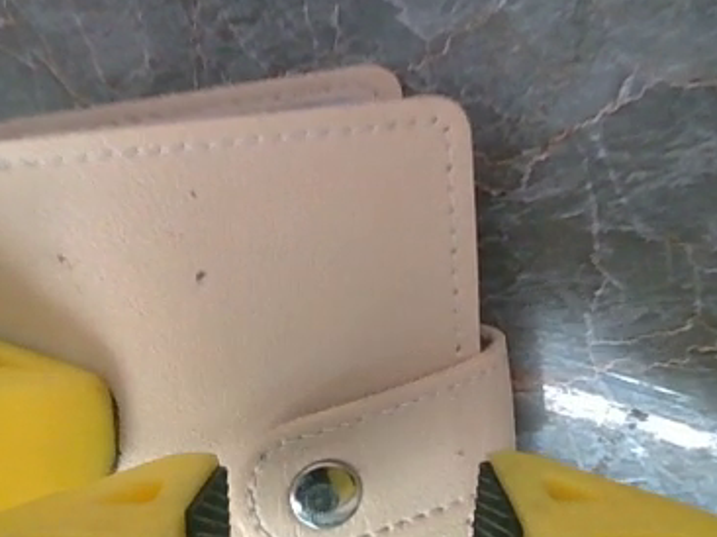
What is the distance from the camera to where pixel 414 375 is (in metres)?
0.105

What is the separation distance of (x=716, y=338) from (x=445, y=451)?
41mm

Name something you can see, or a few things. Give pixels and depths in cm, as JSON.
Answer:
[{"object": "snap", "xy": [326, 494], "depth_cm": 10.6}]

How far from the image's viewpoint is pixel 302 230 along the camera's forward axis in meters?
0.100

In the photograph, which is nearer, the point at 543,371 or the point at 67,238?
the point at 67,238

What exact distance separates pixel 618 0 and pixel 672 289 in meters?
0.041

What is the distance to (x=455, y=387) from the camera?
0.347ft

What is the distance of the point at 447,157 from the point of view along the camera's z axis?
3.89 inches

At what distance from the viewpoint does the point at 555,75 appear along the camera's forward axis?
0.354ft

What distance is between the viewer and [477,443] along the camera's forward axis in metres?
0.109

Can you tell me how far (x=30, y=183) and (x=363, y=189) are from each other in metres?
0.044

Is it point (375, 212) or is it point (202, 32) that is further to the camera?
point (202, 32)

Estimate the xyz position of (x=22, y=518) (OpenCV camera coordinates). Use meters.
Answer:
(-0.032, 0.024, 0.074)

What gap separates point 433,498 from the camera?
0.109 meters

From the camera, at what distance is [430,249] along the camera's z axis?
0.101m

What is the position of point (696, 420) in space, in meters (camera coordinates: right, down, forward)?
(0.049, 0.022, 0.113)

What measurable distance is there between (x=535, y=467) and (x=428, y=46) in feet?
0.208
